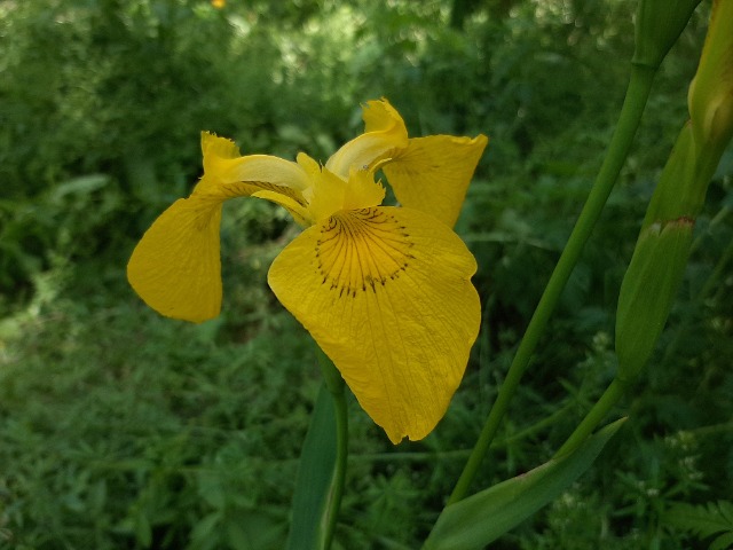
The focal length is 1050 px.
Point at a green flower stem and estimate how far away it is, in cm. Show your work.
Position in the image: (565, 264)
Endpoints: (455, 501), (654, 68)
Span in the image = √((654 − 455)² + (501 − 68)²) = 477 px
Real span ≈ 10.5 cm
Distance from the camera = focal length × real span / span in the image = 1050 × 10.5 / 477 = 23.1 cm
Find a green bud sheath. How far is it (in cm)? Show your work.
Position in the image: (649, 291)
Endpoints: (622, 379), (674, 220)
Span in the image = √((674 − 622)² + (379 − 220)²) = 167 px
Real span ≈ 3.8 cm
Distance from the camera = focal length × real span / span in the image = 1050 × 3.8 / 167 = 23.9 cm
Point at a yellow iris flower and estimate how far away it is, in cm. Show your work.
Position in the image: (344, 261)
Endpoints: (179, 199), (478, 316)
Span in the image = √((478 − 179)² + (316 − 199)²) = 321 px
Real span ≈ 7.2 cm
Distance from the camera = focal length × real span / span in the image = 1050 × 7.2 / 321 = 23.6 cm
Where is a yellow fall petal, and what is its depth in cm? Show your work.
Position in the image: (385, 308)
Endpoints: (335, 214), (442, 414)
Span in the image = √((442 − 335)² + (414 − 214)²) = 227 px
Real span ≈ 4.9 cm
Distance from the camera = focal length × real span / span in the image = 1050 × 4.9 / 227 = 22.7 cm
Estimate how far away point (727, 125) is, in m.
0.22
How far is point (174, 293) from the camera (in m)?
0.27
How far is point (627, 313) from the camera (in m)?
0.24
